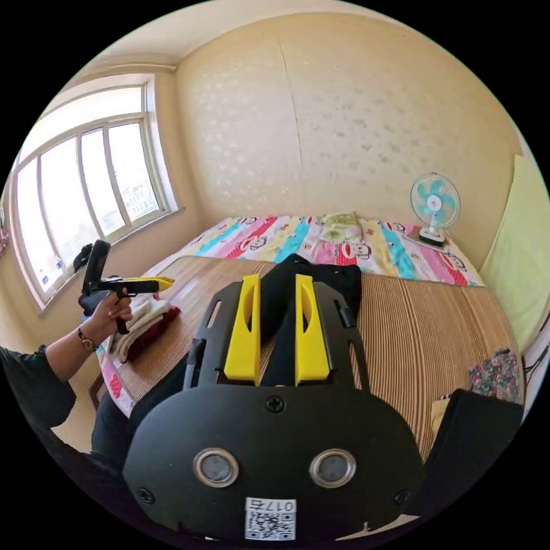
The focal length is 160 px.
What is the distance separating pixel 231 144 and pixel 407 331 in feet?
5.597

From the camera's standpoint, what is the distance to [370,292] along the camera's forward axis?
51.8 cm

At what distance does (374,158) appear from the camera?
78.5 centimetres

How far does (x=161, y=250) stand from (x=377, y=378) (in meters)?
1.752

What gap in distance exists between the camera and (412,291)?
0.476 m

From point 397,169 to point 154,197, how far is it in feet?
7.286

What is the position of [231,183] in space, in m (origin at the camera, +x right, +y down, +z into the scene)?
(-0.409, -0.911, 1.312)

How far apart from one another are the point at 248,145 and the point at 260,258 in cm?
104.1

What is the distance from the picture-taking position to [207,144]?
3.702ft

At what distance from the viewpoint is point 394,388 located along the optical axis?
25.8cm

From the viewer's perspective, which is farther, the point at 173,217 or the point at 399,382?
the point at 173,217

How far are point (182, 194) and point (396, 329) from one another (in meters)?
1.980

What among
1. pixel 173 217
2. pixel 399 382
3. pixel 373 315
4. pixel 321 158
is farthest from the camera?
pixel 173 217

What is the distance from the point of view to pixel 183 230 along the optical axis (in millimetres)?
1490

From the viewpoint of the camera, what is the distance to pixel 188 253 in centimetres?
102.9

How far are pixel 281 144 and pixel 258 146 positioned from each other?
19.9cm

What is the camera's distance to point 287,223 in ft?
3.856

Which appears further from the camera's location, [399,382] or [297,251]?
[297,251]

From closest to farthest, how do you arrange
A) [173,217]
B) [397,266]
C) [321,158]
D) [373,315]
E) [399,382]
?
[399,382]
[373,315]
[397,266]
[321,158]
[173,217]

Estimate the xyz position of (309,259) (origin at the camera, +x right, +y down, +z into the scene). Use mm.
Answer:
(163, -98, 755)

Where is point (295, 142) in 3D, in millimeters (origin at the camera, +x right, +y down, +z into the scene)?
(149, -1020, 923)

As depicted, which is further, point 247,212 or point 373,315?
point 247,212

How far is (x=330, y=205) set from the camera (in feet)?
3.697
